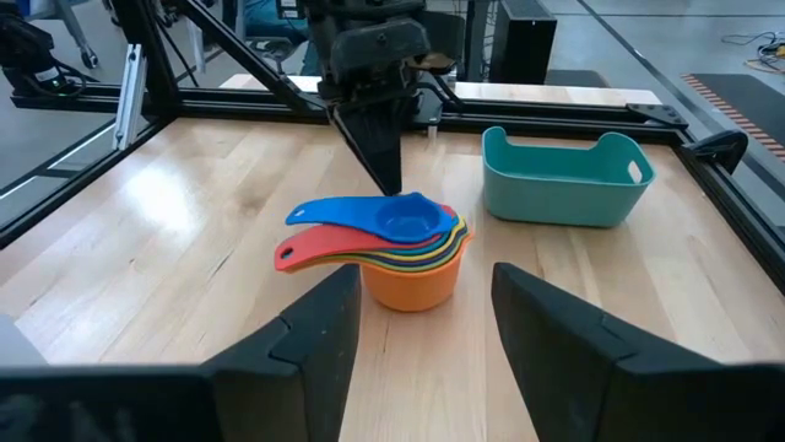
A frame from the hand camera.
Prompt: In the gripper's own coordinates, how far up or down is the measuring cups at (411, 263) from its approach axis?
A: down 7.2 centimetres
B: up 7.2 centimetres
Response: A

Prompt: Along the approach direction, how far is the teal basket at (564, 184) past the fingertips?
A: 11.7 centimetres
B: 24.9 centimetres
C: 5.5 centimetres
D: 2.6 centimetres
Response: B

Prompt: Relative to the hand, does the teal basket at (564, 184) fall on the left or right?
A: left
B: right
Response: B

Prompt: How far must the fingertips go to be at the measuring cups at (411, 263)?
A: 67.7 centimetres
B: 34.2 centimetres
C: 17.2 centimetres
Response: C

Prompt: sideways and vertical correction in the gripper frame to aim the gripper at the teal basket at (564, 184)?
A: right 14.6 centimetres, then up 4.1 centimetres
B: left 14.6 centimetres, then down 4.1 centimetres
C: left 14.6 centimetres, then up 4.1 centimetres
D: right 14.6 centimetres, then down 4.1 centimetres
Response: D

